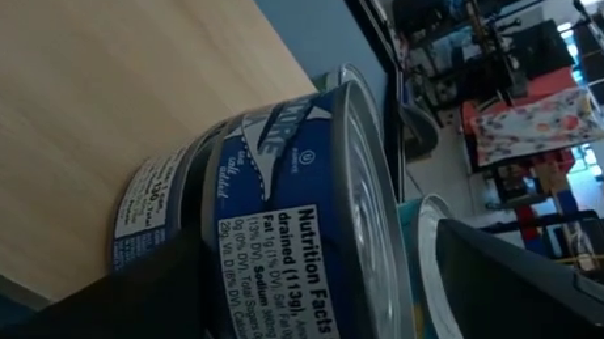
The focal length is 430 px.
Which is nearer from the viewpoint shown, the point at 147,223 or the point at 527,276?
the point at 527,276

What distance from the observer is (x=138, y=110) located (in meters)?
0.148

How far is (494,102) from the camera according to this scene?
501.3 centimetres

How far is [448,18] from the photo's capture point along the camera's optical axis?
4.544 meters

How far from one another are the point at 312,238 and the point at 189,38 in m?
0.131

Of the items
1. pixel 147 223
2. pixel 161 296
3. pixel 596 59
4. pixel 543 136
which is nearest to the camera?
pixel 161 296

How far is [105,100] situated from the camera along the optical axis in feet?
0.450

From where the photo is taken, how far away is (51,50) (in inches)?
4.92

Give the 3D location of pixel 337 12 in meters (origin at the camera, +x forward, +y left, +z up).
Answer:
(0.512, -0.042, 0.189)

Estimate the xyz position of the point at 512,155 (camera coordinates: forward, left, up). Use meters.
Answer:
(5.628, -2.725, 0.190)

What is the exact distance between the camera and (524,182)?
18.389 ft

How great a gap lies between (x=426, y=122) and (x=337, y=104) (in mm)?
496

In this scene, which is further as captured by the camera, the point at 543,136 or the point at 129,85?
the point at 543,136

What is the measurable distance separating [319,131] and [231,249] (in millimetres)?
32

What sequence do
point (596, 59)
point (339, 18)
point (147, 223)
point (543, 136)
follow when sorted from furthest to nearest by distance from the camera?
point (543, 136)
point (596, 59)
point (339, 18)
point (147, 223)

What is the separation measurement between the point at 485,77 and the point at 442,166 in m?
1.036

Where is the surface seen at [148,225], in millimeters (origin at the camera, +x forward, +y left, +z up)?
(112, 41, -15)

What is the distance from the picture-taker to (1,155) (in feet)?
0.343

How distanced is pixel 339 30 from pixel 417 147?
0.201 metres

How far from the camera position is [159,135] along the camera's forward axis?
6.05 inches

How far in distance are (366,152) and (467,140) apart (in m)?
6.121

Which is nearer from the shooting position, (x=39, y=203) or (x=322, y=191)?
(x=322, y=191)

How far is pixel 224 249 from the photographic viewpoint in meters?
0.093
